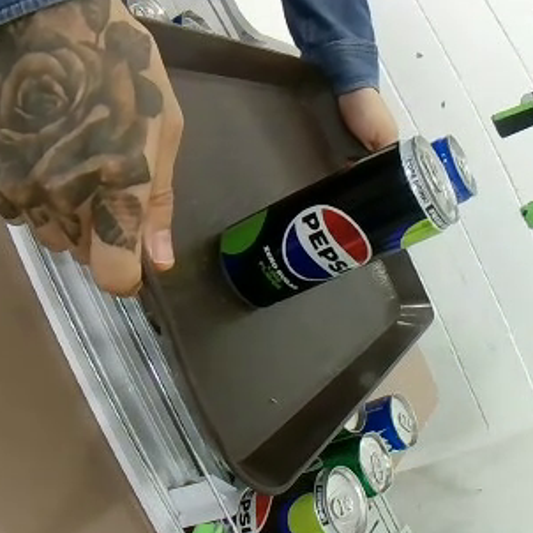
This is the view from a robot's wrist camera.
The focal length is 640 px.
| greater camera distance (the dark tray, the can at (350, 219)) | dark tray |
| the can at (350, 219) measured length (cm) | 15.0 |
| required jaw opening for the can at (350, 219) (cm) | 5.5 |
